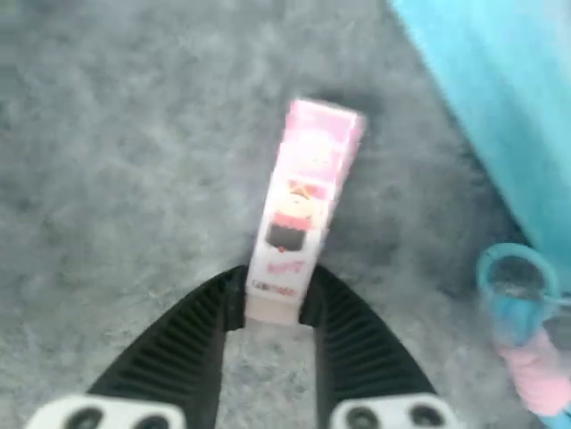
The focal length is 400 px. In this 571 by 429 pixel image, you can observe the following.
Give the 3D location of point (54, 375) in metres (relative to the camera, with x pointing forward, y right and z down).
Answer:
(0.135, -0.080, 0.054)

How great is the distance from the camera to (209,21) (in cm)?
10.0

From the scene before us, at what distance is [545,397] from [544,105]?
8.6cm

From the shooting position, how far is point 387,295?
123 mm

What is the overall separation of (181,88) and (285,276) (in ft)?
0.187

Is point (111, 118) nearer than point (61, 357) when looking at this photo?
Yes

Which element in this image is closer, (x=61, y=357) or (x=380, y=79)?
(x=380, y=79)

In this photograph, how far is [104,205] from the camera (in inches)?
4.55

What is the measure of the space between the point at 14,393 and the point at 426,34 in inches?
6.74

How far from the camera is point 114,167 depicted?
11.2 cm

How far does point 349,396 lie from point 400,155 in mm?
63

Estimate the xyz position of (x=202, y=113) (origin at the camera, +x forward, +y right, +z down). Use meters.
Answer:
(0.107, -0.025, -0.027)

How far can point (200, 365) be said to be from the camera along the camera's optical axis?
3.49 inches

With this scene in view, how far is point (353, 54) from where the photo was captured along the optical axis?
0.102 metres

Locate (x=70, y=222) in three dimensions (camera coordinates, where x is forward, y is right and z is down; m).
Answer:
(0.118, -0.065, 0.002)

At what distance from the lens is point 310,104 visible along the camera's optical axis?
0.094m

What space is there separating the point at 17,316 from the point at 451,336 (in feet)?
0.450

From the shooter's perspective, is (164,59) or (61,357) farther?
(61,357)

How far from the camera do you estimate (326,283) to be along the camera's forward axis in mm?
111

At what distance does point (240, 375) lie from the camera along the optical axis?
0.133 m

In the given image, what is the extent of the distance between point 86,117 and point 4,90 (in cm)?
2.3
